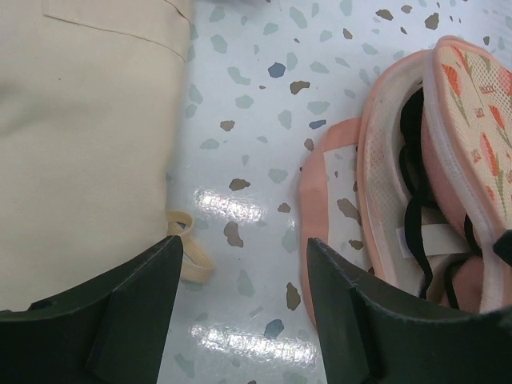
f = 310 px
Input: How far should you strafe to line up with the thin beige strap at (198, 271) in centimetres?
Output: 2.9 cm to the left to line up with the thin beige strap.
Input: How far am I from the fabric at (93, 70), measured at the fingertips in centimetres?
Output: roughly 12.2 cm
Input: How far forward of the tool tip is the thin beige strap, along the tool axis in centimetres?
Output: 0.8 cm more.
